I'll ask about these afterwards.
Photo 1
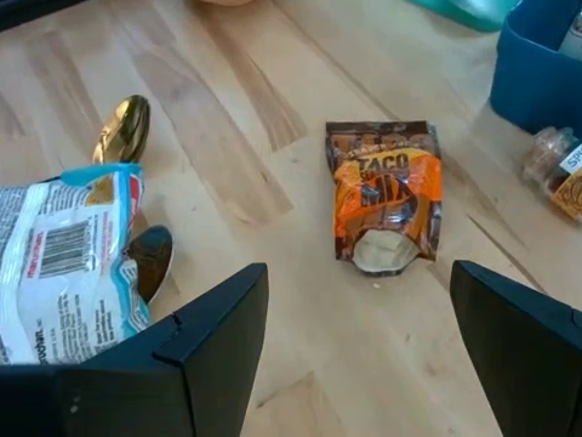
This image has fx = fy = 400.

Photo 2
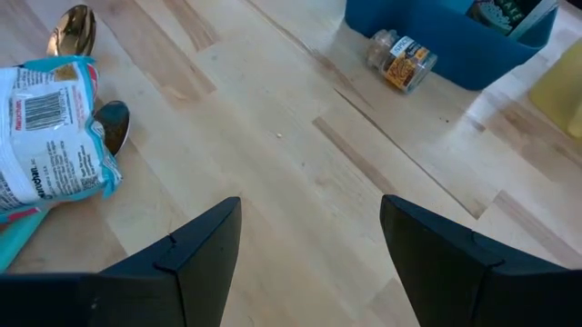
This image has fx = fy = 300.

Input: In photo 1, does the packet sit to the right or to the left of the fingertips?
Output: right
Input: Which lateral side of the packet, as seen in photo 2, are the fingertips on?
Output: right
